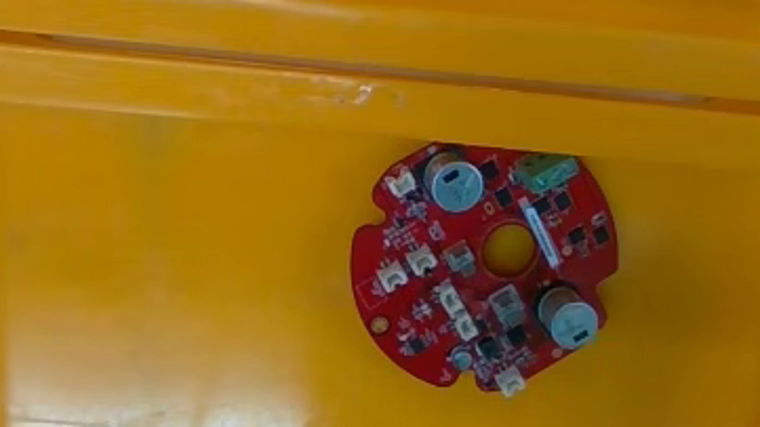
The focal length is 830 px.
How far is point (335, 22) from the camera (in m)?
0.200
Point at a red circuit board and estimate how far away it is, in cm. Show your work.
Position in the image: (403, 310)
Edge pixels: (353, 253), (599, 283)
Apparent span = √((599 - 353)² + (283 - 253)²) = 248 px
Actual span ≈ 8.7 cm
Depth = focal length × actual span / apparent span = 830 × 8.7 / 248 = 29.1 cm
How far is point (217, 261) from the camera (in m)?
0.284
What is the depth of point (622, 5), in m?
0.243
